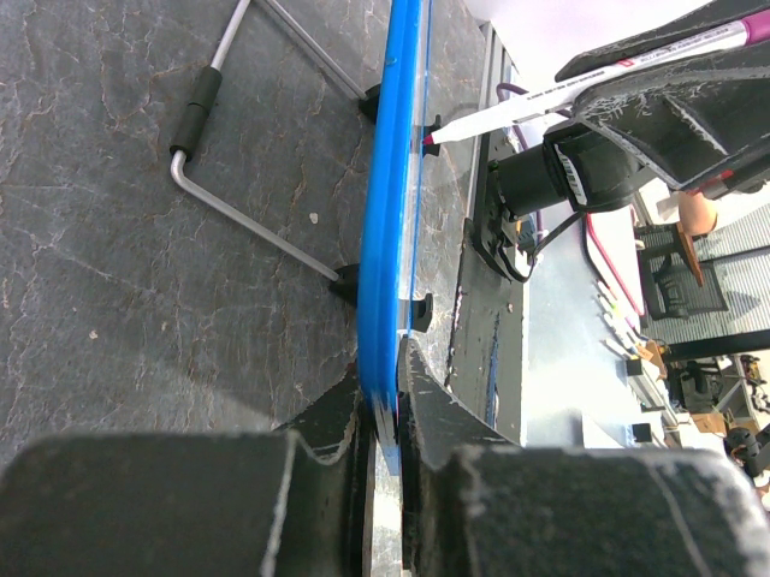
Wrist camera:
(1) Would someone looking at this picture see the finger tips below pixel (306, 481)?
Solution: no
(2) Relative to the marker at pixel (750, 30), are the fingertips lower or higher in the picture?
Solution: lower
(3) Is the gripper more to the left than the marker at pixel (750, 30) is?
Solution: yes
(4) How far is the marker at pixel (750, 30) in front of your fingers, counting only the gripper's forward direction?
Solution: 10.8 centimeters
